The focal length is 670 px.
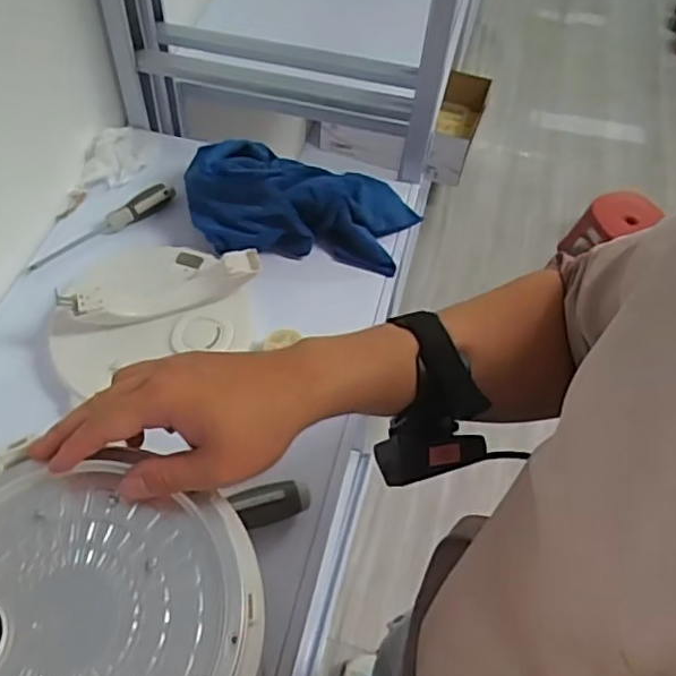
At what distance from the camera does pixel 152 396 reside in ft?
1.236

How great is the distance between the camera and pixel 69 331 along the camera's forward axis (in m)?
0.648

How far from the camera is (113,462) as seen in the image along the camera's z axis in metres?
0.407

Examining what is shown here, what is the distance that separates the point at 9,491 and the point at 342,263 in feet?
1.528

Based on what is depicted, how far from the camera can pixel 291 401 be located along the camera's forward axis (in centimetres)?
38.8

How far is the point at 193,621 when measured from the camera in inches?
14.58

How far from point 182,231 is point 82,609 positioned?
0.491 meters

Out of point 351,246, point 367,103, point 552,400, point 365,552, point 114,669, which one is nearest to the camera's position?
point 114,669

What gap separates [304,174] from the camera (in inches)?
28.95

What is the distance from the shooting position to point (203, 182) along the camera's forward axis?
28.35 inches

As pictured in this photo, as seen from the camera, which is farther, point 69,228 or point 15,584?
point 69,228

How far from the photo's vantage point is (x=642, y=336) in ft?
0.963

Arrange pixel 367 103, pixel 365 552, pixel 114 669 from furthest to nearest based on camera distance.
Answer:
pixel 365 552, pixel 367 103, pixel 114 669

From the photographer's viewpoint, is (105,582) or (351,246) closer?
(105,582)

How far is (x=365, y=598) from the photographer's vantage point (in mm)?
1443

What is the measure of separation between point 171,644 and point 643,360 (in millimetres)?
276

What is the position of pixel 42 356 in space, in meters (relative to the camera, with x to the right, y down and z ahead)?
(-0.305, 0.018, 0.670)

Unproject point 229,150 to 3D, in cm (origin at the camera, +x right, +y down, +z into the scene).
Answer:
(-13.2, -22.7, 78.1)

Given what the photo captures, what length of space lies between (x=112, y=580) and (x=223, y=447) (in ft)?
0.318

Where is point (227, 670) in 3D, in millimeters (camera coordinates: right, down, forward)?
(-58, 170, 352)

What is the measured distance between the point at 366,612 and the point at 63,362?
3.357ft

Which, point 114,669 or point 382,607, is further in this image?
point 382,607

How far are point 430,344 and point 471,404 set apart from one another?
0.045m
